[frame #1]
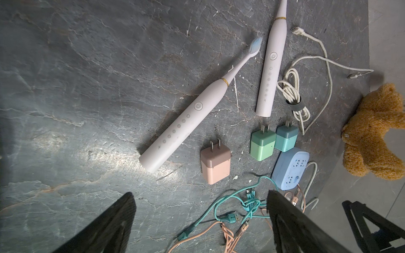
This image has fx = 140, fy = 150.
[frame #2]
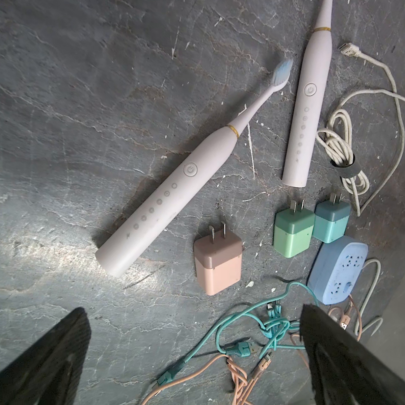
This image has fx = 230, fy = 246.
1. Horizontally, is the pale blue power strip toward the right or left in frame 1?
Right
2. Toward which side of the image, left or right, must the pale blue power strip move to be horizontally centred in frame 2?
Left
